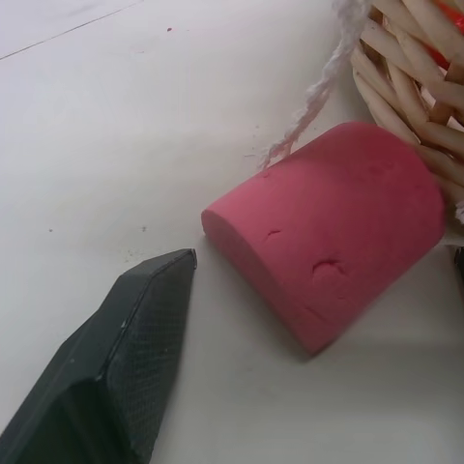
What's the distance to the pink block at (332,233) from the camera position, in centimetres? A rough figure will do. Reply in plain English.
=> The pink block at (332,233) has a depth from the camera of 8 centimetres.
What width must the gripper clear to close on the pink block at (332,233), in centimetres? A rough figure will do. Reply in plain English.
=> Edge to edge, the pink block at (332,233) spans 5 centimetres.
